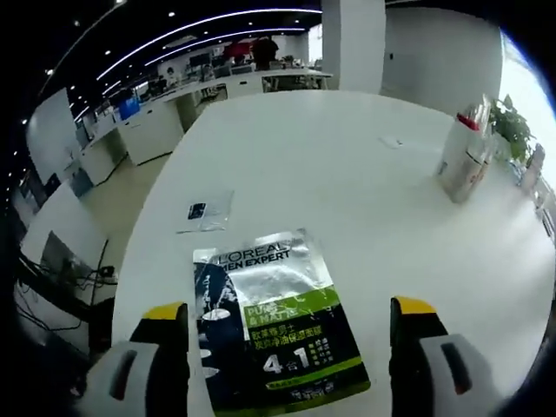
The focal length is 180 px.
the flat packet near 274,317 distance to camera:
0.13 metres
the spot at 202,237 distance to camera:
0.18 metres
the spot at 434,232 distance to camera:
0.17 metres
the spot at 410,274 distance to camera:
0.14 metres
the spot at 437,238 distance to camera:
0.16 metres
